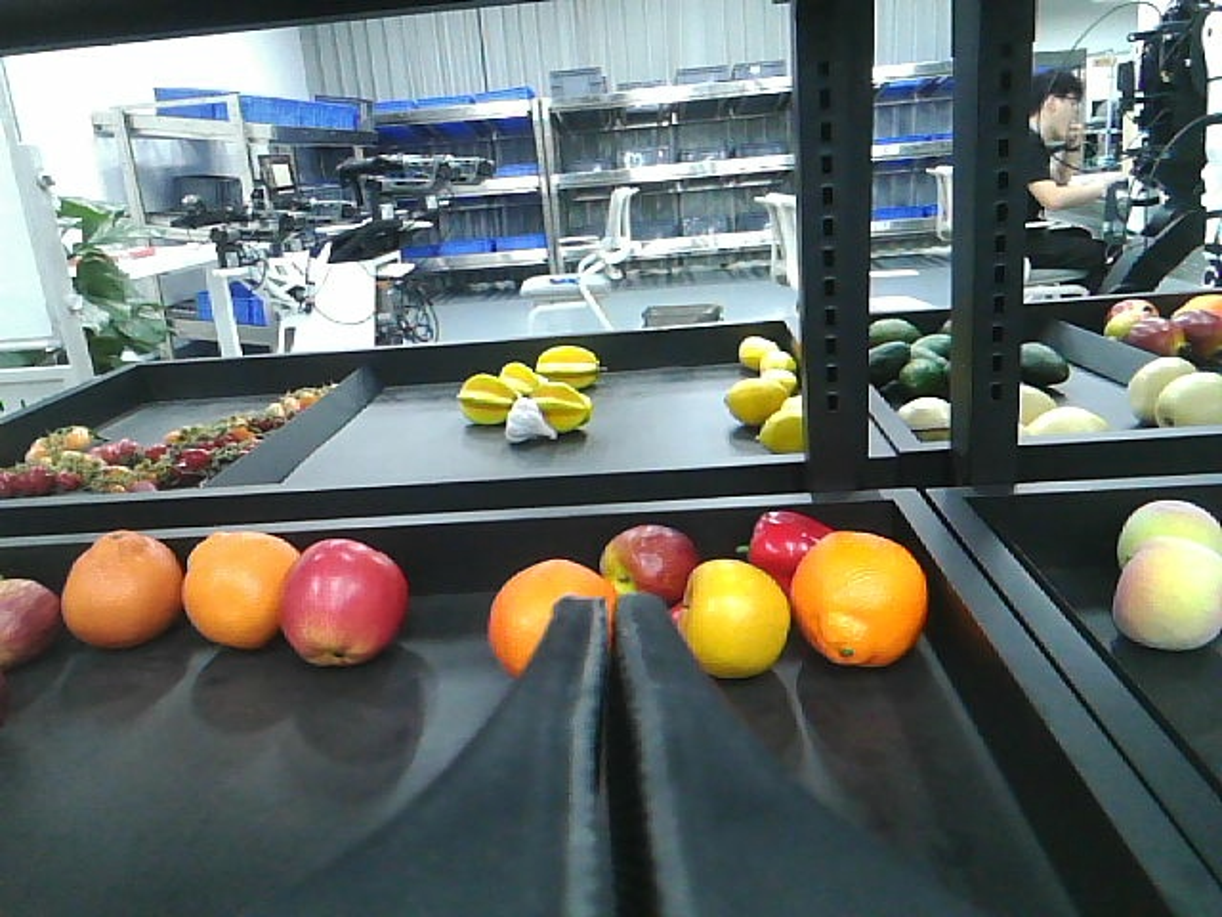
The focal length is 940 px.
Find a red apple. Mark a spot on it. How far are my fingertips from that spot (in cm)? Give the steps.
Where the fingertips would meet: at (610, 665), depth: about 12.0 cm
Red apple: at (346, 591), depth: about 71.3 cm
Forward = object depth - fingertip depth = 71.3 - 12.0 = 59.3 cm
Right of the fingertips: about -19.8 cm
Down from the fingertips: about 9.2 cm
Straight-line distance = sqrt(forward^2 + right^2 + down^2) = sqrt(59.3^2 + (-19.8)^2 + 9.2^2) = 63.2 cm
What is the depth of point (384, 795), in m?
0.59
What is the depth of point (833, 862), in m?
0.07
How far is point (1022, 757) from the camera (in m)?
0.53
